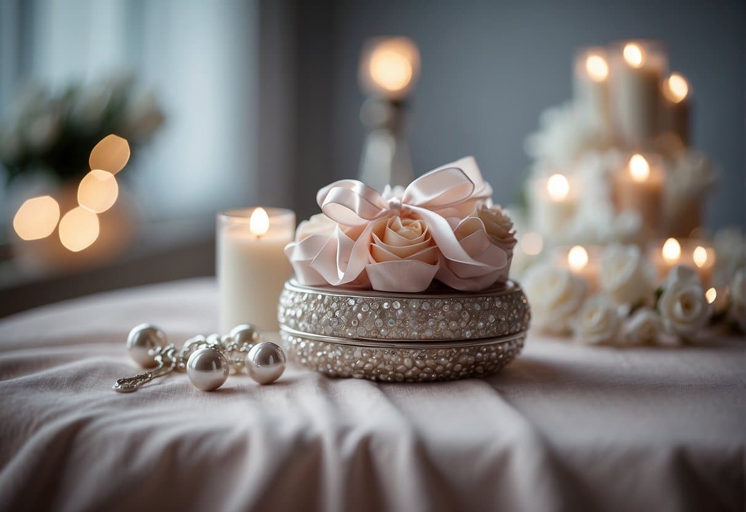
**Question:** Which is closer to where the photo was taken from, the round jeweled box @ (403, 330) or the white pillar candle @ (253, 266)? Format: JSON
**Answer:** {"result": "round jeweled box"}

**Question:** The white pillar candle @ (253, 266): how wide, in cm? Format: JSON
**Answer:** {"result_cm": 4.9}

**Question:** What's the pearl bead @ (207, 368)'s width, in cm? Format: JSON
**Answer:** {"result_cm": 2.3}

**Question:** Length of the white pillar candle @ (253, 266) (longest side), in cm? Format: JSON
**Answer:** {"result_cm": 7.4}

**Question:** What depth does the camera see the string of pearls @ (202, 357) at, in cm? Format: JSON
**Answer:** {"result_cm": 56.4}

